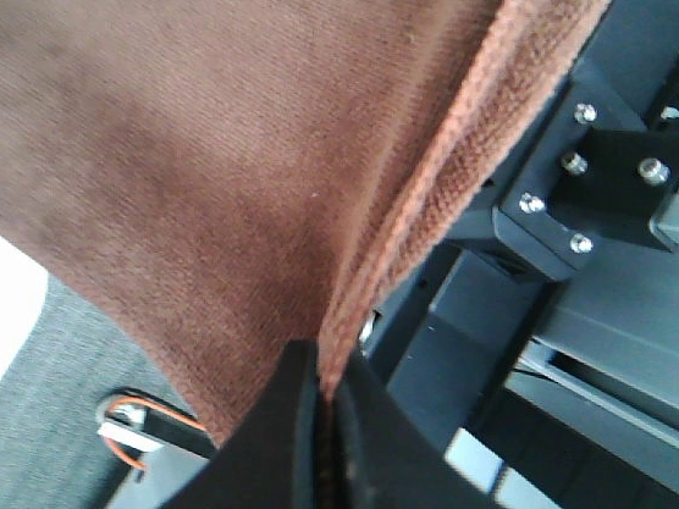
estimated depth of point (x=647, y=292) = 34.6 centimeters
point (x=524, y=453) / point (x=634, y=343) distance = 8.6 centimeters
point (x=614, y=452) → point (x=141, y=458) length = 77.9 centimeters
